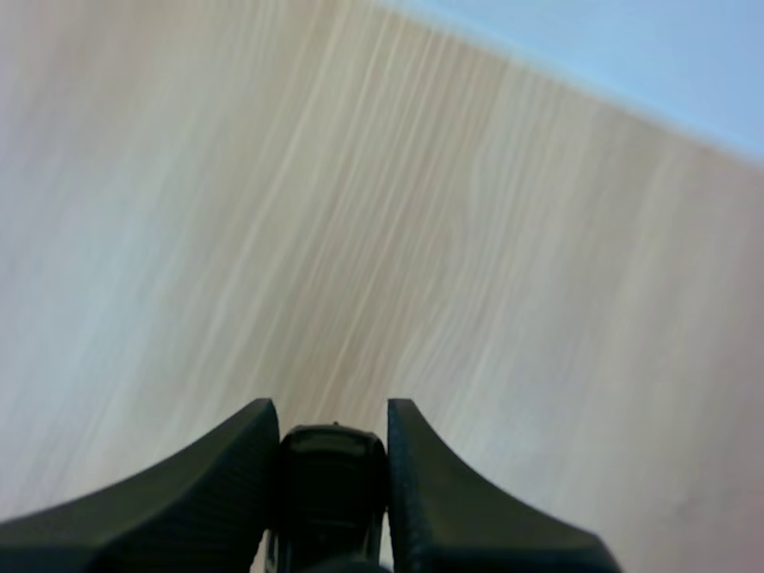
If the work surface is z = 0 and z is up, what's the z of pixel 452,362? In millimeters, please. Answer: ~0 millimetres.
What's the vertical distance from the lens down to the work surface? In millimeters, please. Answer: ~197 millimetres.
